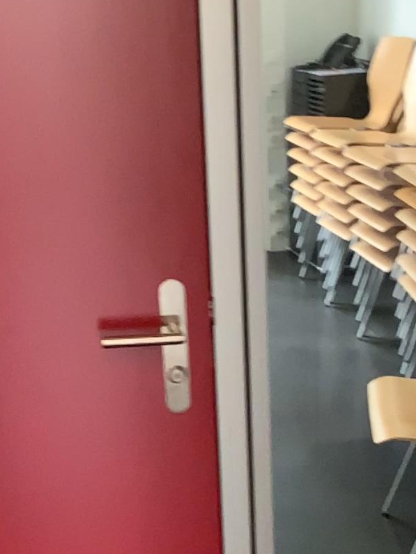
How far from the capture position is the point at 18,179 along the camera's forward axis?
1.70m

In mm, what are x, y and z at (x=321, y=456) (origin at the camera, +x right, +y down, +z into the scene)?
(375, 593, 3652)

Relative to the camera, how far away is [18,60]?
1.65m

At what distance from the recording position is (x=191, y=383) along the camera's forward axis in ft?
6.01

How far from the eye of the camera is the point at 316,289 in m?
3.63

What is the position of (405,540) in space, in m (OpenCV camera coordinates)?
(0.55, 0.73, 3.06)

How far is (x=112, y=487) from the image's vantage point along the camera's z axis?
1859 millimetres

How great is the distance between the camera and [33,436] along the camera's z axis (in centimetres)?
181

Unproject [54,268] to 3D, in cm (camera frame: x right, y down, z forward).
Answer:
(-24, -1, 174)

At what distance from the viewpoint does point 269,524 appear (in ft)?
10.8

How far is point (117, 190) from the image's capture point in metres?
1.73

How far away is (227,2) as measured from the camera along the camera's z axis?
1.67m
